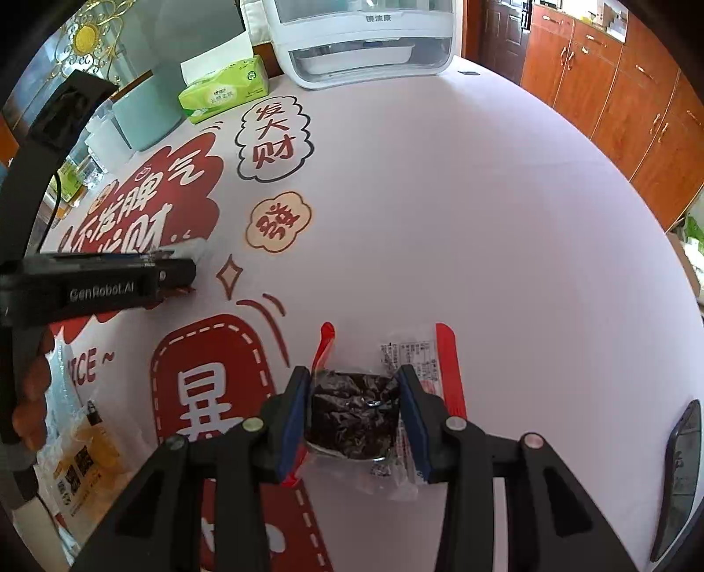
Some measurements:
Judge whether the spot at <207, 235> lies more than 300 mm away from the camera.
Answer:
no
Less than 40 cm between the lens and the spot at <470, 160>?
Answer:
yes
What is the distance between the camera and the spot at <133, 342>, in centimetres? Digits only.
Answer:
15.2
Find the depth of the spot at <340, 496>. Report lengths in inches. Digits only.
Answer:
4.2
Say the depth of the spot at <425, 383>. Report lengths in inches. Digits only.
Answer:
4.9
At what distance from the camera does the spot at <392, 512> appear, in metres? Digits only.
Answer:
0.100
